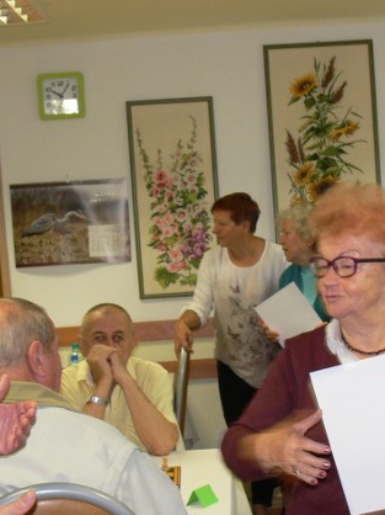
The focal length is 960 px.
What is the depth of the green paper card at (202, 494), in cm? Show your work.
Endpoints: (187, 499), (218, 499)
True span ≈ 8.8 cm
Span in the image = 218 − 187 = 31 px
Distance from the camera = focal length × true span / span in the image = 960 × 8.8 / 31 = 272.5 cm
